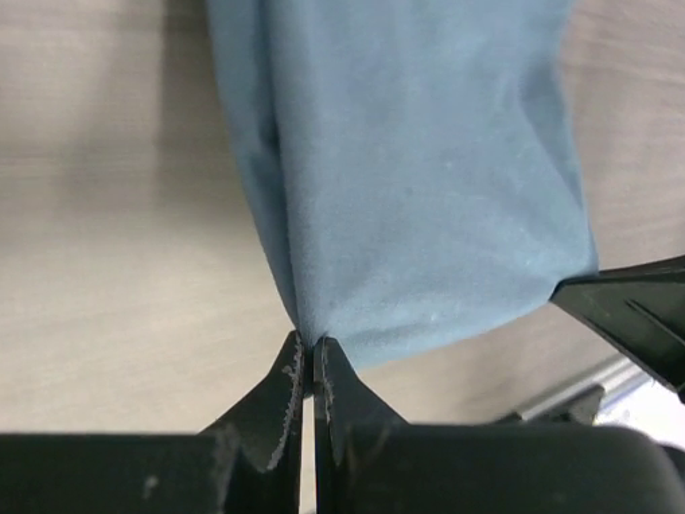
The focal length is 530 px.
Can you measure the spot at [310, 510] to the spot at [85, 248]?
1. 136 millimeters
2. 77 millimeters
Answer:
1
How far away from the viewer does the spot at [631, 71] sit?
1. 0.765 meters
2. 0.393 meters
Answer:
2
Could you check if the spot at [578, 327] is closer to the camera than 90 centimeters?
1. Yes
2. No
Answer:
1
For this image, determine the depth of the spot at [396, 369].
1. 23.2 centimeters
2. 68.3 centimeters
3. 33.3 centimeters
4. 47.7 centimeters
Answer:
3
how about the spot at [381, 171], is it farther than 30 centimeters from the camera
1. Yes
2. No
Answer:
2
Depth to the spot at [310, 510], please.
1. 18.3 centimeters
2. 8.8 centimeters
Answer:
2
